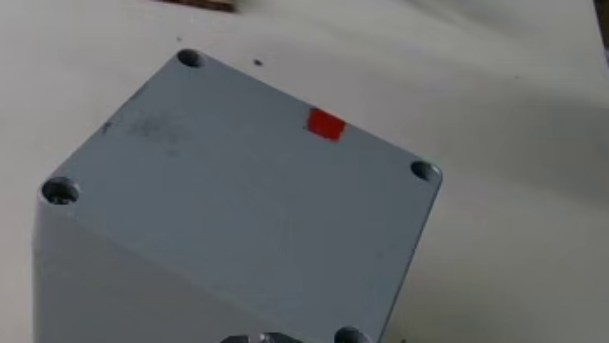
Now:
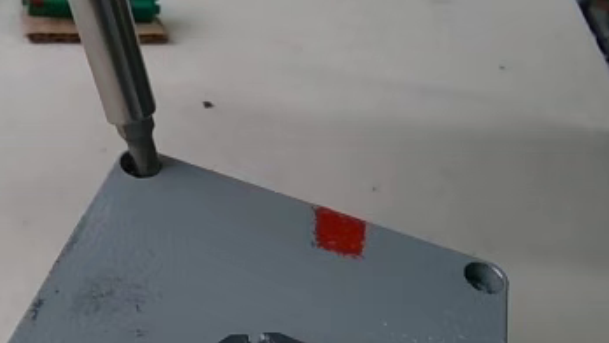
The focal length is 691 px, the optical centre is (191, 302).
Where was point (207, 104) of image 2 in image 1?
[257, 62]
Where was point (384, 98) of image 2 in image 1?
[406, 82]
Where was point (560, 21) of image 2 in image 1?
[580, 49]
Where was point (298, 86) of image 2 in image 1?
[335, 61]
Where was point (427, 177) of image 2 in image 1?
[428, 145]
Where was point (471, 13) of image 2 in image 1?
[500, 30]
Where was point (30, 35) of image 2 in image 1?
out of view
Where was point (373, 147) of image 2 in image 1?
[388, 116]
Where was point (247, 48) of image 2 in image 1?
[299, 26]
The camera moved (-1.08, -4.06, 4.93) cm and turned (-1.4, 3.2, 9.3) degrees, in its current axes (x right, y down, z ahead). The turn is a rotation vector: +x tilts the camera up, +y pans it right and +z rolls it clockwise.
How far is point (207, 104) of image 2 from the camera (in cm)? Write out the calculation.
Same point in image 1: (257, 62)
Lens distortion: small
With the camera's turn undone = (257, 62) rotated by (1.4, -3.2, -9.3) degrees = (178, 39)
Parallax in y = 39 − 104 = -65 px
Pixels from centre = 39 − 302 = -263 px
Depth = (focal length × move down − pixels from centre × move ahead) ÷ parallax = (691 × (-4.06) − (-263) × 4.93) ÷ (-65) = (-2805.46 − (-1296.59)) ÷ (-65) = -1508.87 ÷ (-65) = 23.2 cm
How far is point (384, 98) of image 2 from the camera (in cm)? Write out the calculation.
Same point in image 1: (406, 82)
Lens distortion: small
With the camera's turn undone = (406, 82) rotated by (1.4, -3.2, -9.3) degrees = (327, 38)
Parallax in y = 38 − 98 = -60 px
Pixels from centre = 38 − 302 = -264 px
Depth = (focal length × move down − pixels from centre × move ahead) ÷ parallax = (691 × (-4.06) − (-264) × 4.93) ÷ (-60) = (-2805.46 − (-1301.52)) ÷ (-60) = -1503.94 ÷ (-60) = 25.1 cm
